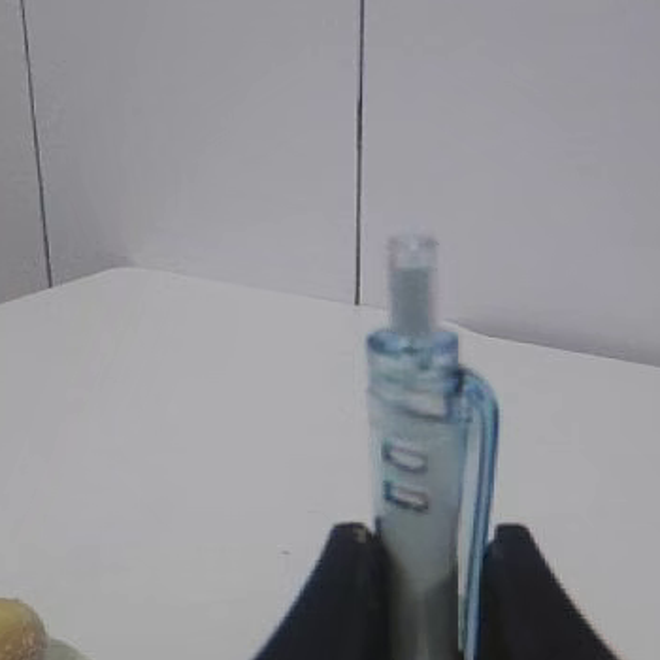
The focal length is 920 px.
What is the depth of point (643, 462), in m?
0.66
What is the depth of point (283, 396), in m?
0.75
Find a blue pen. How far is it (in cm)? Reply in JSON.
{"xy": [434, 415], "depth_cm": 10.5}
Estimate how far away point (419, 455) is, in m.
0.11
